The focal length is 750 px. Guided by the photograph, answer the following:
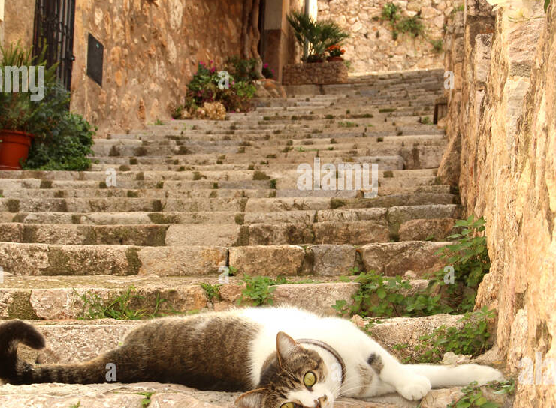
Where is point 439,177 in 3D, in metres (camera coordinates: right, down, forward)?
(1.09, -0.18, 4.96)

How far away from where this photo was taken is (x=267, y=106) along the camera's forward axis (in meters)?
11.2

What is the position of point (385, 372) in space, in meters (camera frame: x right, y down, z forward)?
(0.35, 0.54, 2.37)

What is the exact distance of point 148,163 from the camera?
7391 mm

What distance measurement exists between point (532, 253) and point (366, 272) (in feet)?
6.05

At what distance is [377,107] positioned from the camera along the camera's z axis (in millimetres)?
9375

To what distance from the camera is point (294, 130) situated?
8.56m

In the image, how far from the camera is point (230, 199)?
17.6 feet

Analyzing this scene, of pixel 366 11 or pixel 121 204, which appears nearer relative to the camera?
pixel 121 204

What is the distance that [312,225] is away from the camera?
4403 mm

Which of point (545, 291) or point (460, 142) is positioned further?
point (460, 142)

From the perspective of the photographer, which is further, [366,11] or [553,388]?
[366,11]

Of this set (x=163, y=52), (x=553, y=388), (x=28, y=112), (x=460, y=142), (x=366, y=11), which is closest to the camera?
(x=553, y=388)

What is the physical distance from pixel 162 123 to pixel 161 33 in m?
1.27

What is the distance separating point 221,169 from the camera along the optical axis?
675 centimetres

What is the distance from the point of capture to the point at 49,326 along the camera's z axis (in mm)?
3103

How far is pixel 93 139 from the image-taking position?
26.3 ft

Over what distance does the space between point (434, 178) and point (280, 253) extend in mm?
1707

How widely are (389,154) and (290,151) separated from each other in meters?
1.18

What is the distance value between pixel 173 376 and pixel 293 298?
32.5 inches

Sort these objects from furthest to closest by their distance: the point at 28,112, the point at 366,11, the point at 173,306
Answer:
the point at 366,11 > the point at 28,112 > the point at 173,306

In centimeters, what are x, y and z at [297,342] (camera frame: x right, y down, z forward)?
(6, 44, 237)

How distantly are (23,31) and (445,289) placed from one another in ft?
18.3
